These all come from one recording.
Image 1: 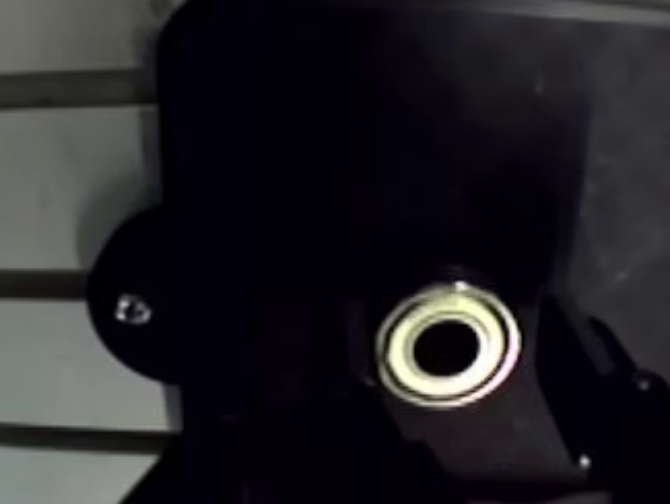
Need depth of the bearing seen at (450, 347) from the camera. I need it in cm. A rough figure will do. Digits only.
19
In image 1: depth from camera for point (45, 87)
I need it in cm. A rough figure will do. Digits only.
17
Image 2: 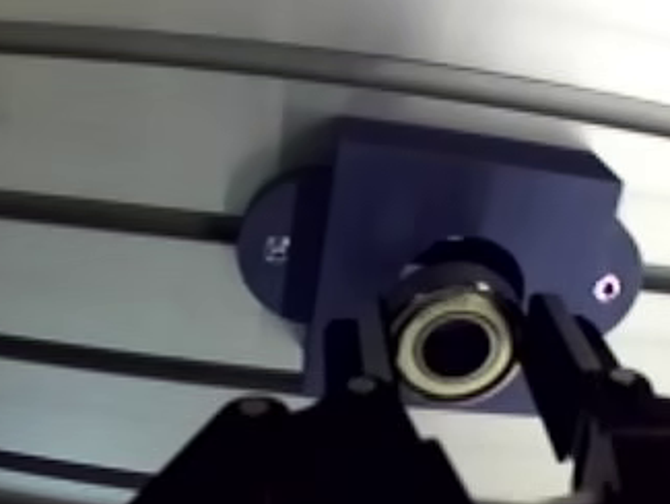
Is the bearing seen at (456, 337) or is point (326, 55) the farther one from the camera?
point (326, 55)
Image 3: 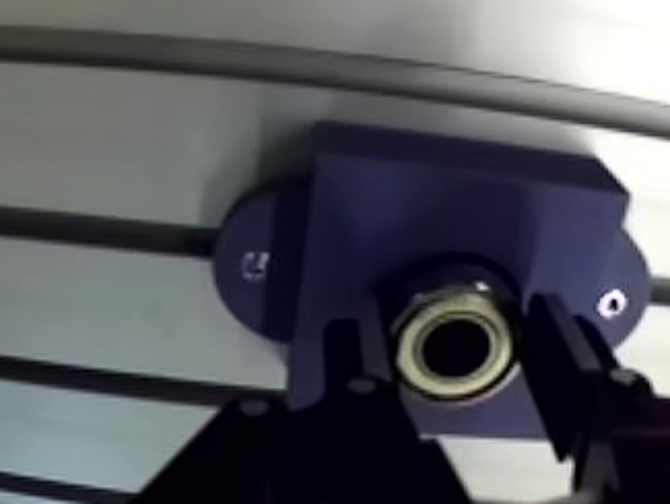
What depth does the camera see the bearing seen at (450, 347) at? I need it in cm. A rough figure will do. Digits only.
18
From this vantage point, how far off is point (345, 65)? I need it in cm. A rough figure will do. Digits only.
19
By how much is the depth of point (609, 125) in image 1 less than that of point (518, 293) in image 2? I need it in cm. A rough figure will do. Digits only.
3
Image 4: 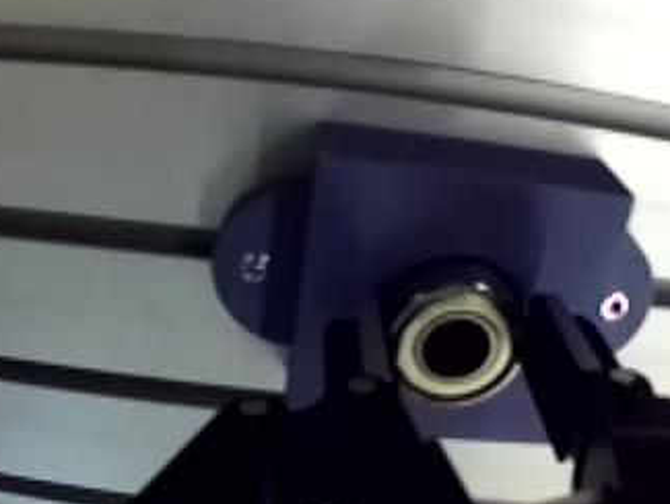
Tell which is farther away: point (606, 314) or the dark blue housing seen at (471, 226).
point (606, 314)
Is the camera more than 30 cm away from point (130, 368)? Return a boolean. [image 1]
False
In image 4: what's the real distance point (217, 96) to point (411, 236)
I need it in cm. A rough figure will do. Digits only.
6
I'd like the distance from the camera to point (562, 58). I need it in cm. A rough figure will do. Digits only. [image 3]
19
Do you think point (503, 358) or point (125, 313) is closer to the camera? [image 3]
point (503, 358)
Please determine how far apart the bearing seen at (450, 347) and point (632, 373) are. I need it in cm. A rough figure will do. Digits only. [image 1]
5
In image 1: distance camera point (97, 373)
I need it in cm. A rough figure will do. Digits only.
20
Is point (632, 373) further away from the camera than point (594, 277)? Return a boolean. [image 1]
False
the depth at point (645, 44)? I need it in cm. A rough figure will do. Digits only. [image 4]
18
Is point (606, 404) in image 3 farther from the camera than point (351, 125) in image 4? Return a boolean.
False
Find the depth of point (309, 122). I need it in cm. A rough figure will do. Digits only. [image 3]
20
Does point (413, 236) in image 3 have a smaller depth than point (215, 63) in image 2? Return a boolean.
True
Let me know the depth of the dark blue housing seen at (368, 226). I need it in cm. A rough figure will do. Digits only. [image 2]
20
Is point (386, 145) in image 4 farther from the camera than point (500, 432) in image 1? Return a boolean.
False
